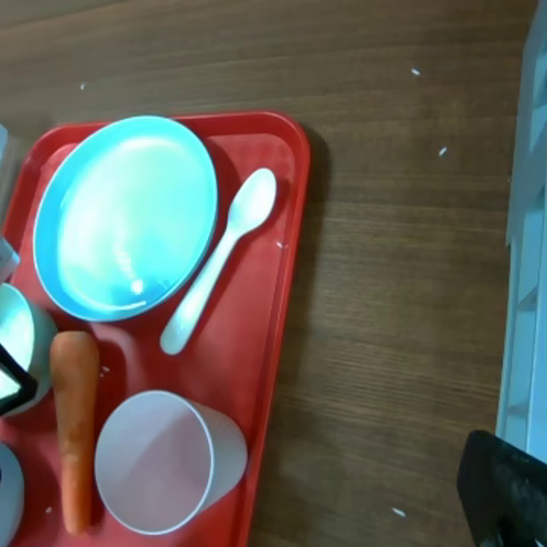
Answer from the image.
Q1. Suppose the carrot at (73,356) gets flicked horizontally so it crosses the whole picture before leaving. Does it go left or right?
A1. right

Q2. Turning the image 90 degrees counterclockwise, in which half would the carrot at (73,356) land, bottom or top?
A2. bottom

